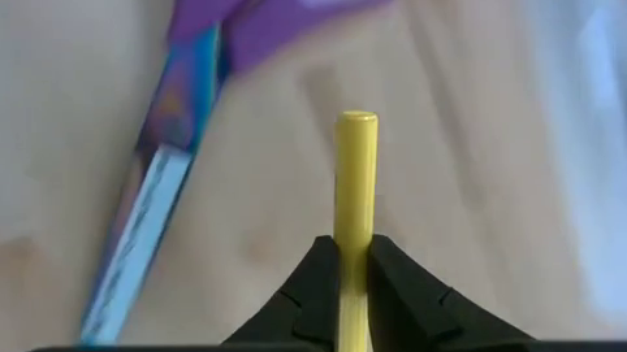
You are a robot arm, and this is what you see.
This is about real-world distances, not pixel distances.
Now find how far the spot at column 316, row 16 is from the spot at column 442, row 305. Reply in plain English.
The vector from the spot at column 442, row 305 to the spot at column 316, row 16 has a length of 9.1 centimetres.

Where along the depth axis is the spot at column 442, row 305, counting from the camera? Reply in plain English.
The camera's distance to the spot at column 442, row 305 comes out to 6.7 centimetres.

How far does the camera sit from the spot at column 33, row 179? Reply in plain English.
Along the camera's viewing axis, the spot at column 33, row 179 is 11.7 centimetres out.

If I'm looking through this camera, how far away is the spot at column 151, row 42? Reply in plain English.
The spot at column 151, row 42 is at a depth of 12.2 centimetres.

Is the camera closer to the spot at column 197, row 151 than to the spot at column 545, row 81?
Yes.

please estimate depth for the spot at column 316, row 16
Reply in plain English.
The distance between the lens and the spot at column 316, row 16 is 12.4 centimetres.

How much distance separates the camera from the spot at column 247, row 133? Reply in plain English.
The spot at column 247, row 133 lies at roughly 13.0 centimetres from the camera.

